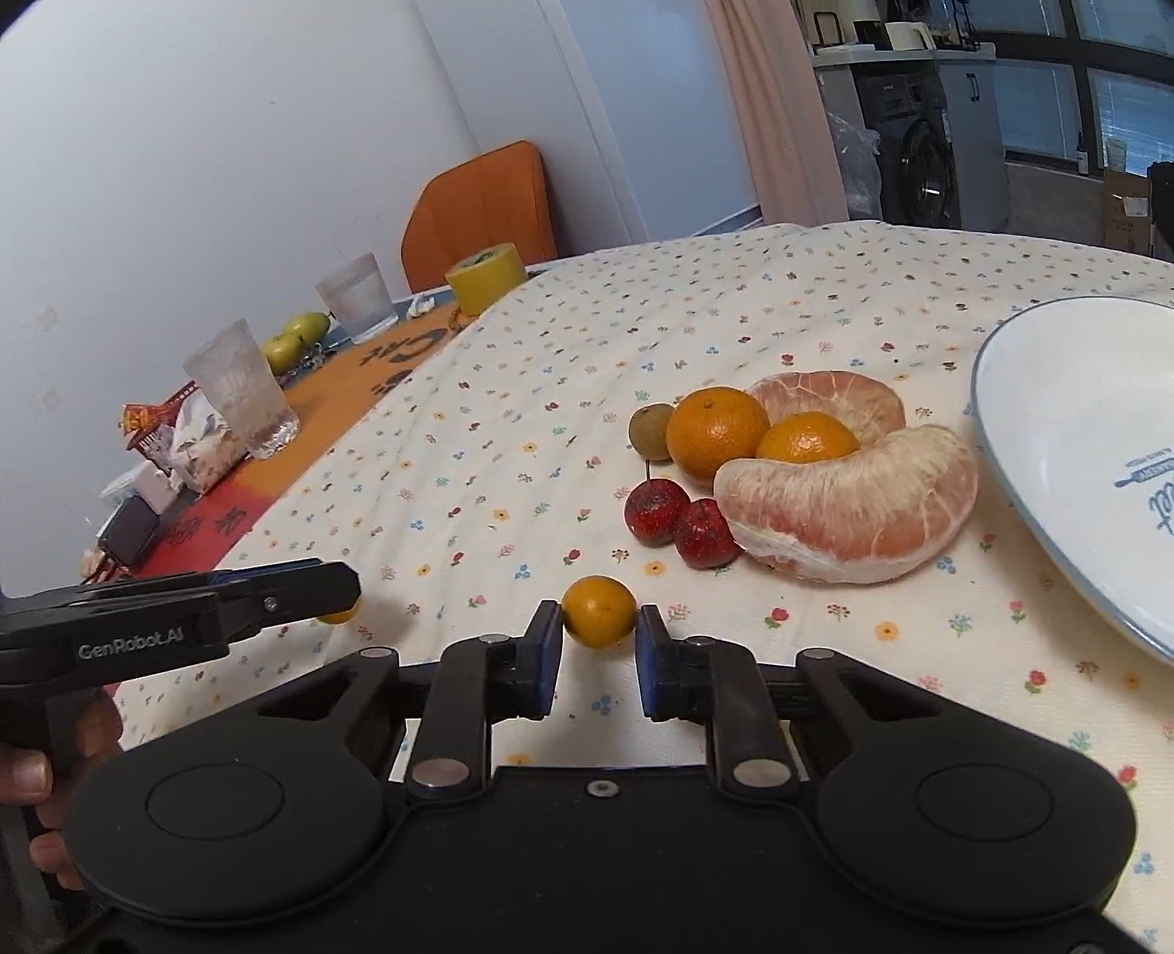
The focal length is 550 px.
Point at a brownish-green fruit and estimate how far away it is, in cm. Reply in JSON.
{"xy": [650, 422], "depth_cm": 23.9}
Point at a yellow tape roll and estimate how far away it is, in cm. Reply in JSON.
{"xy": [486, 276], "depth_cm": 51.1}
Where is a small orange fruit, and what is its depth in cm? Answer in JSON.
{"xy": [813, 435], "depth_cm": 17.9}
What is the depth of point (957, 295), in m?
0.28
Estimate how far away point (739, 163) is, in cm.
99.5
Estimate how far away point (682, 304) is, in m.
0.37
